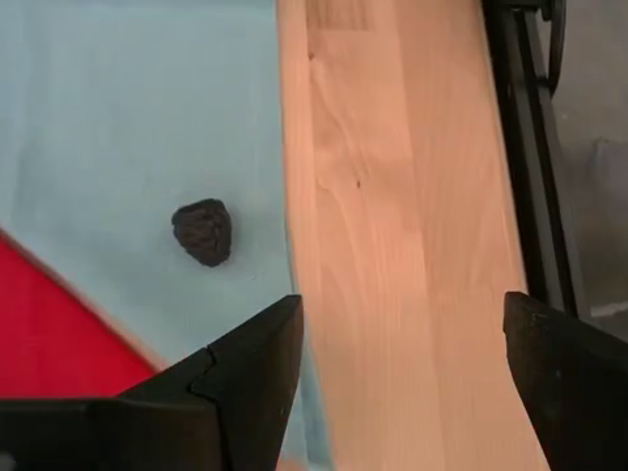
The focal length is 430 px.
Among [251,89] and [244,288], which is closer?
[244,288]

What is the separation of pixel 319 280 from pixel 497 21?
167mm

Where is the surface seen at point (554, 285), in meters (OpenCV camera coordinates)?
(0.111, 0.023, 0.186)

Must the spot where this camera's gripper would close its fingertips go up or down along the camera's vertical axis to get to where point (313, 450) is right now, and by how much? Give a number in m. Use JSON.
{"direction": "down", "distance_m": 0.062}

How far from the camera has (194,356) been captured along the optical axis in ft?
0.238

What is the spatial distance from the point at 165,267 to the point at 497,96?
0.180 m

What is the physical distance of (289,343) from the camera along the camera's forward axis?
90 mm

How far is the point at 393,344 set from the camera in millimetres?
179

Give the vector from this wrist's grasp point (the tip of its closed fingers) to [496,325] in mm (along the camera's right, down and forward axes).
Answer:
(19, -1, -19)

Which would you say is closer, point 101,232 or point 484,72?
point 101,232

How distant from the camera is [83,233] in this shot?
6.98 inches

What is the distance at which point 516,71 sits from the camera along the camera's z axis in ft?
0.688

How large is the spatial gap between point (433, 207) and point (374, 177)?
31 millimetres

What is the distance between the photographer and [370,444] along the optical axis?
169 millimetres

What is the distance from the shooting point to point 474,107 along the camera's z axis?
206 mm

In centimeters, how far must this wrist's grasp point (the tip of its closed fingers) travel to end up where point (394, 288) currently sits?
7.8

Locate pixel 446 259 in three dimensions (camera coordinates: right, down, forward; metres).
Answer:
(0.061, 0.011, 0.188)

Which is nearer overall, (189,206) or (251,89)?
(189,206)

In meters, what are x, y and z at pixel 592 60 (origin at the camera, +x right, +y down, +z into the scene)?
(0.157, -0.099, 0.225)

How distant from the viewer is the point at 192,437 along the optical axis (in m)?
0.050

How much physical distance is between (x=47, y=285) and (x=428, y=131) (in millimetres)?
174

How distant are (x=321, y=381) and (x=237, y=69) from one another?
14.3 cm

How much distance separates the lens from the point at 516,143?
0.667ft

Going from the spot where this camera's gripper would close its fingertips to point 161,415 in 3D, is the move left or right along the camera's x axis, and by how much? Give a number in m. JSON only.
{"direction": "left", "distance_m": 0.036}

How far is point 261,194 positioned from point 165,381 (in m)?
0.128
